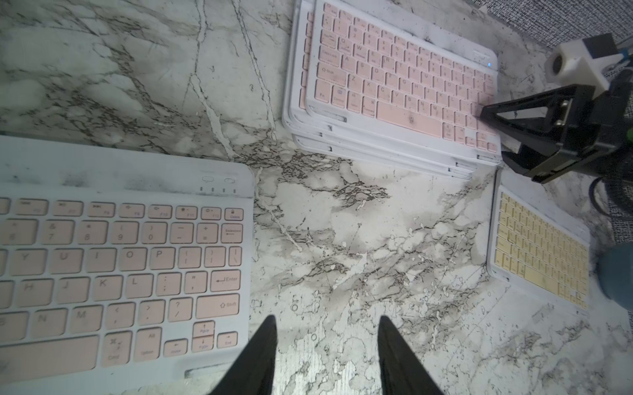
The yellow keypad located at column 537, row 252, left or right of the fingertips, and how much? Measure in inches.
12.4 inches to the right

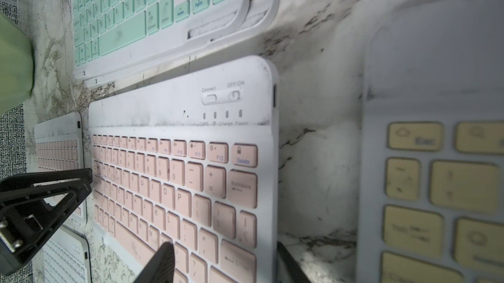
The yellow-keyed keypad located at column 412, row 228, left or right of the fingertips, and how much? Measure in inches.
2.8 inches to the right

